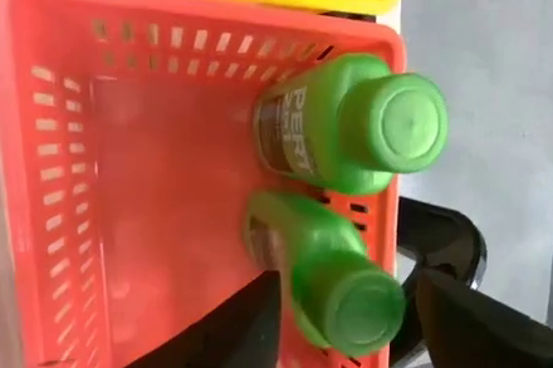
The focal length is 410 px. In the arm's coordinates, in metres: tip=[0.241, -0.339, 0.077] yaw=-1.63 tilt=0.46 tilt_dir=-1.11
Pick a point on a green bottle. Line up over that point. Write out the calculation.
Green bottle: pixel (304, 244)
Going straight down, the gripper lands at: (356, 283)
Offset right in the picture ≈ -0.010 m
Offset up in the picture ≈ 0.009 m
Picture right, in the arm's axes = (cos(yaw), sin(yaw)) = (cos(-1.63), sin(-1.63)) = (-0.059, -0.998)
Picture up, in the arm's axes = (-sin(yaw), cos(yaw)) = (0.998, -0.059)
Move = offset right * picture right + offset up * picture up = -0.010 * (-0.059, -0.998) + 0.009 * (0.998, -0.059) = (0.010, 0.009) m
New position = tip + move = (0.241, -0.339) + (0.010, 0.009) = (0.251, -0.330) m
Distance to move = sqrt(0.010^2 + 0.009^2) = 0.013 m
Lined up before moving (within 0.02 m)? 0.013 < 0.02, so yes
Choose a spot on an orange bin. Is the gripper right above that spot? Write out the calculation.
Orange bin: pixel (135, 69)
Going straight down, the gripper lands at: (356, 283)
Offset right in the picture ≈ -0.052 m
Offset up in the picture ≈ 0.066 m
Picture right, in the arm's axes = (cos(yaw), sin(yaw)) = (cos(-1.63), sin(-1.63)) = (-0.059, -0.998)
Picture up, in the arm's axes = (-sin(yaw), cos(yaw)) = (0.998, -0.059)
Move = offset right * picture right + offset up * picture up = -0.052 * (-0.059, -0.998) + 0.066 * (0.998, -0.059) = (0.069, 0.048) m
New position = tip + move = (0.241, -0.339) + (0.069, 0.048) = (0.310, -0.291) m
Distance to move = sqrt(0.069^2 + 0.048^2) = 0.084 m
Lined up (within 0.02 m)? 0.084 >= 0.02, so no
